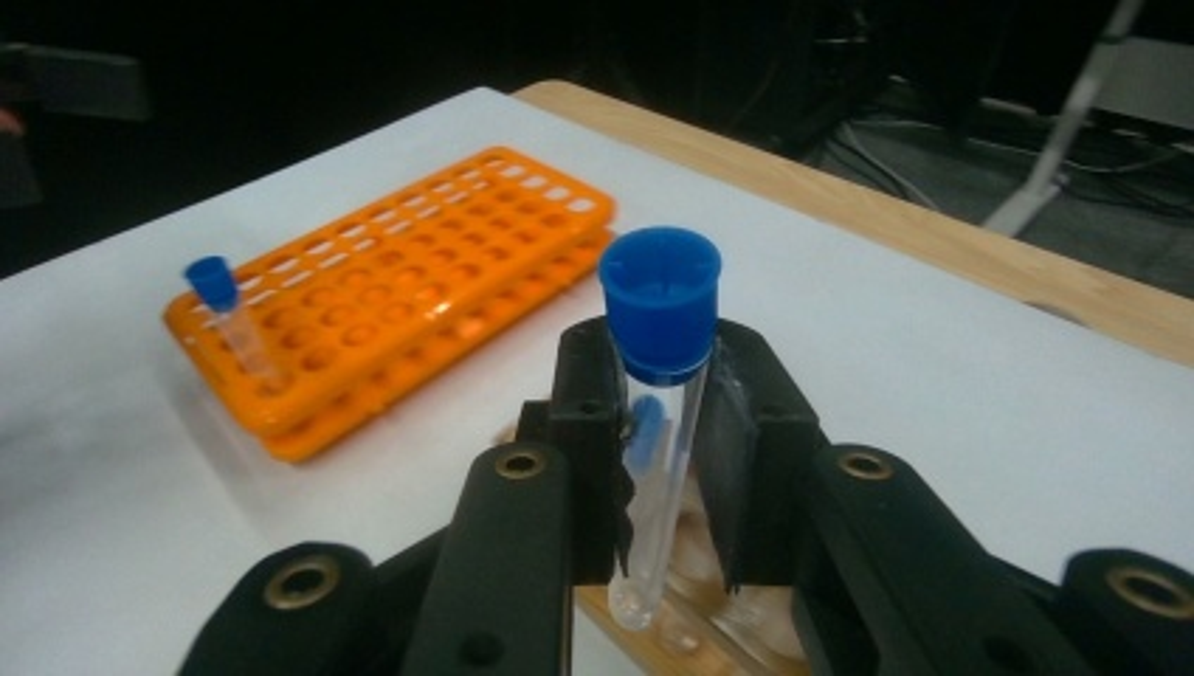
<question>Scanning the image column by column from right to left, which do you reach first, the blue cap at (660, 263) or the blue-capped tube at (209, 274)?</question>
<answer>The blue cap</answer>
<question>Which of the blue cap at (660, 263) or the orange rack at (387, 291) would need the larger backdrop to be photographed in full?</question>
<answer>The orange rack</answer>
<question>When grasped by the same hand, would the blue cap at (660, 263) stick out further from the fingers than the orange rack at (387, 291)?</question>
<answer>No</answer>
<question>From the middle of the image, which direction, left or right, should a sideways sweep go so that it reaches the border having never met the blue-capped tube at (209, 274)?</question>
<answer>Right</answer>
<question>If you covered the left half of this photo with your hand, would most of the orange rack at (387, 291) still be visible?</question>
<answer>No</answer>
